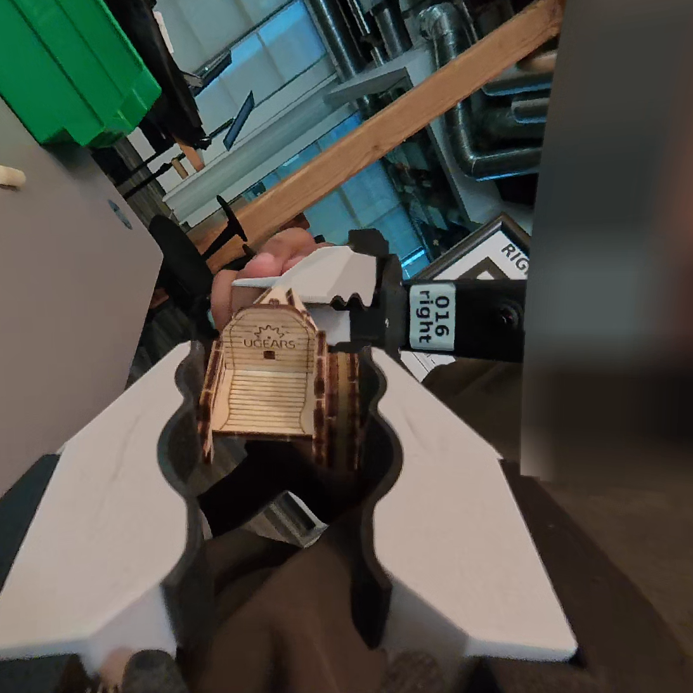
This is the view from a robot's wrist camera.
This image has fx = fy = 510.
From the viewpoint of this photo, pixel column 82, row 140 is 15.6 inches away.
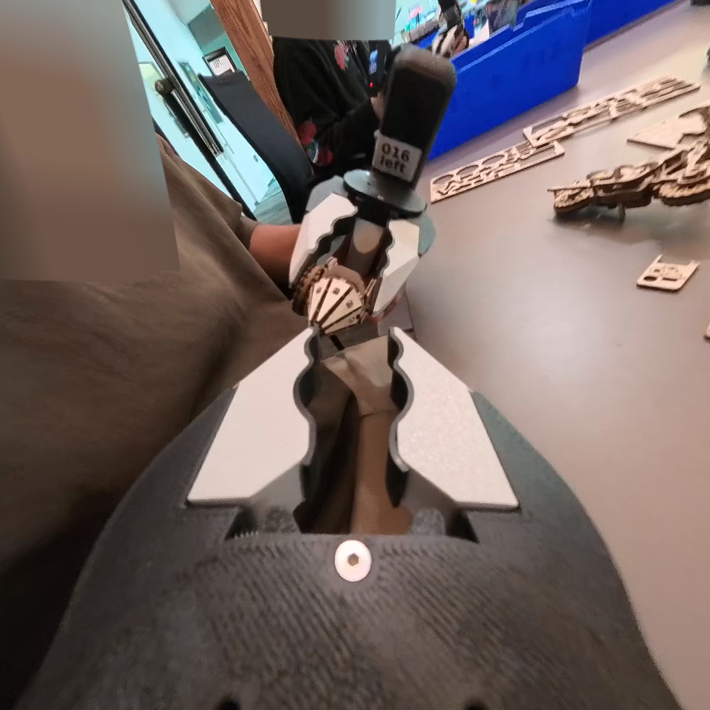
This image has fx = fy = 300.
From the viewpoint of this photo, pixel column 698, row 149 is 8.4 inches away.
